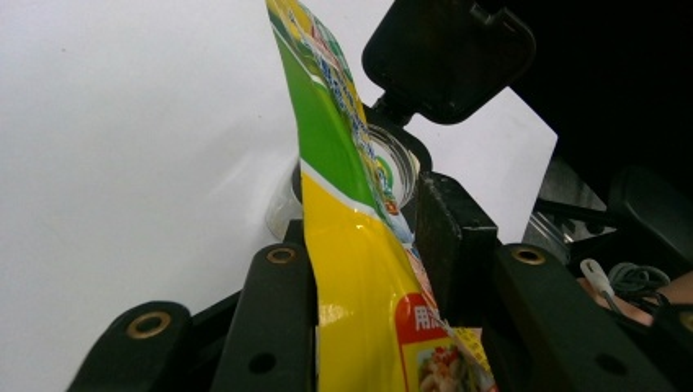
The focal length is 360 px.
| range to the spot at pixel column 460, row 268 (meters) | 0.079 |
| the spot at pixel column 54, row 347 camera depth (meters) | 0.178 |
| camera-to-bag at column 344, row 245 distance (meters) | 0.080 |
